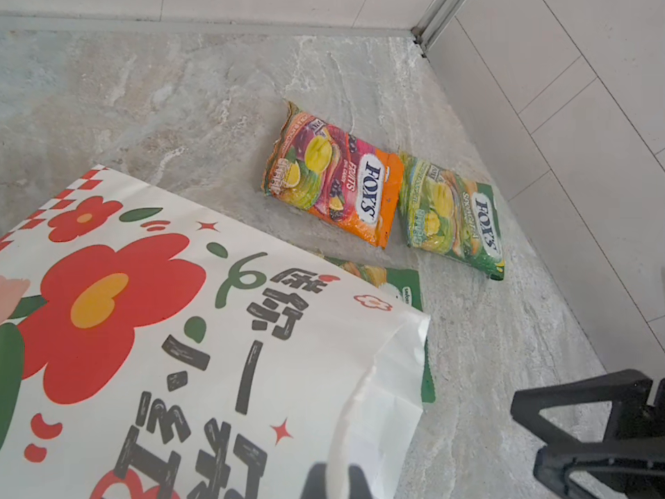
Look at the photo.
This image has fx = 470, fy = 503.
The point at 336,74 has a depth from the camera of 66.4 centimeters.
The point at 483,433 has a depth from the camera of 52.0 centimeters.
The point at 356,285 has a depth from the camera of 21.8 centimeters.
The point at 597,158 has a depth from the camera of 65.8 centimeters.
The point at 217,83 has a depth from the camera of 55.7 centimeters.
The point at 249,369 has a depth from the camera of 19.0 centimeters.
